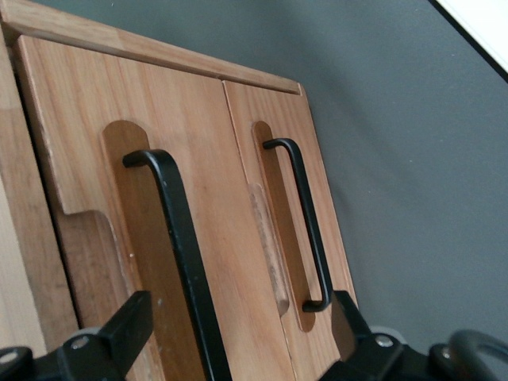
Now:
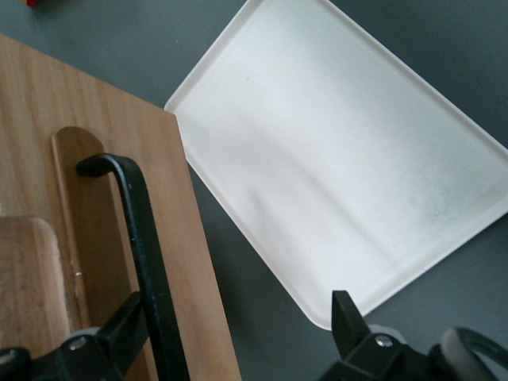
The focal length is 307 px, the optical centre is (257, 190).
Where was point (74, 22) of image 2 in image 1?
out of view
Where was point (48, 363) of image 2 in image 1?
on the gripper
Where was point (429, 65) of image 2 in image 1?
out of view
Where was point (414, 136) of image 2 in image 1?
out of view
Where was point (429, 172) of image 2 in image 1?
out of view
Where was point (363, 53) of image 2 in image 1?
out of view
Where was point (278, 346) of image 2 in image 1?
out of view
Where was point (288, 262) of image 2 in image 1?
out of view
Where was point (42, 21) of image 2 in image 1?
out of view
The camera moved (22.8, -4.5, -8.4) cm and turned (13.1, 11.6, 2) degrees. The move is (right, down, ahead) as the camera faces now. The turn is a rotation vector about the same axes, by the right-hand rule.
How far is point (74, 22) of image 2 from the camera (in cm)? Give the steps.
Same point in image 1: out of view, so can't triangulate
Depth ≈ 54.1 cm
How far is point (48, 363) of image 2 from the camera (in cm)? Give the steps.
Same point in image 1: it moves with the camera, so can't triangulate
Depth ≈ 9.6 cm
